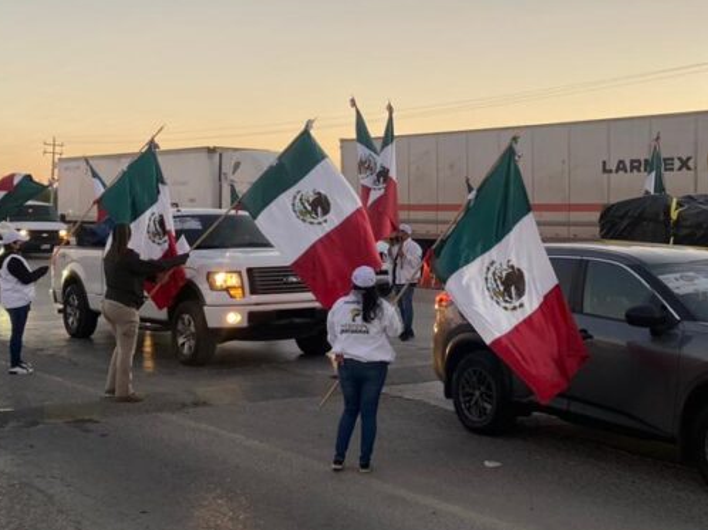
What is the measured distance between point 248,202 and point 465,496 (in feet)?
11.6

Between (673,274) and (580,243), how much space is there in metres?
1.16

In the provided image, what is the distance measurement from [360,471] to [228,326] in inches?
204

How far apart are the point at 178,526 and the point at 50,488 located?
1.38 metres

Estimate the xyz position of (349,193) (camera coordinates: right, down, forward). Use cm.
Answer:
(-4, -61, 915)

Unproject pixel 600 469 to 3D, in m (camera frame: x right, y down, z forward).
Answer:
(1.85, 1.53, 7.82)

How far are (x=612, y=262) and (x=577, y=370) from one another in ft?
3.12

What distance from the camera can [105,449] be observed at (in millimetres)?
8564

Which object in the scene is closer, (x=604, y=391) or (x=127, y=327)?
(x=604, y=391)

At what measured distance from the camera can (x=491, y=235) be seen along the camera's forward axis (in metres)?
7.97

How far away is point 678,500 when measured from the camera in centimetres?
692

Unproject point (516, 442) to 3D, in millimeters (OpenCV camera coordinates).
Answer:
(1358, 1480, 8747)

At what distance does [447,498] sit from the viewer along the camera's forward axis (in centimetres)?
707

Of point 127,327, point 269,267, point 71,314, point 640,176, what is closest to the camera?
point 127,327

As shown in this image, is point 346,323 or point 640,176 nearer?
point 346,323

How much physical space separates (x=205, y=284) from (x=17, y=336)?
2189 millimetres

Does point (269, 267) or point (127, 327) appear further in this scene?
point (269, 267)

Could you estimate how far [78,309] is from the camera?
51.3 feet

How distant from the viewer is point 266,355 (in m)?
14.0

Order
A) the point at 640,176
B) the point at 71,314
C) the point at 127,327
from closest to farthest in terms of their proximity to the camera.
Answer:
the point at 127,327
the point at 71,314
the point at 640,176

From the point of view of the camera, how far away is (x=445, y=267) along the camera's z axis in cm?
802

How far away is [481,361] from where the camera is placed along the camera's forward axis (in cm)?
897

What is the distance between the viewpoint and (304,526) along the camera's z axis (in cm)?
646
